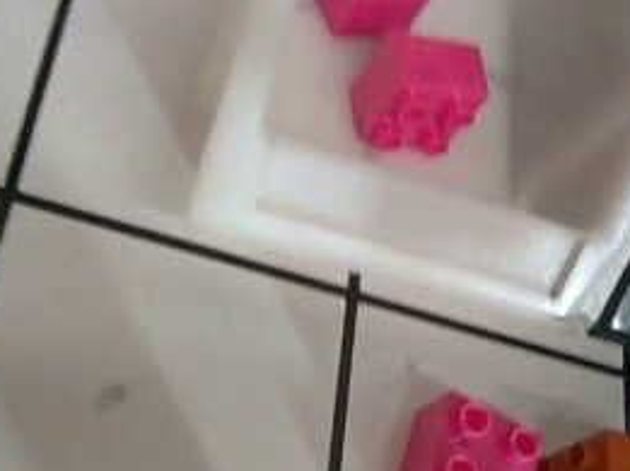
What's the z-distance of pixel (597, 56) from the camera? Answer: The range from the camera to pixel (597, 56) is 29.6cm.
Kindly provide the distance between pixel (619, 310) and pixel (237, 288). Answer: Pixel (619, 310) and pixel (237, 288) sit about 10.9cm from each other.
Let me know whether pixel (339, 448) is farther from the camera than 10cm. Answer yes or no. Answer: Yes
Say the depth of pixel (619, 310). Answer: From the lens, pixel (619, 310) is about 26.9cm away.
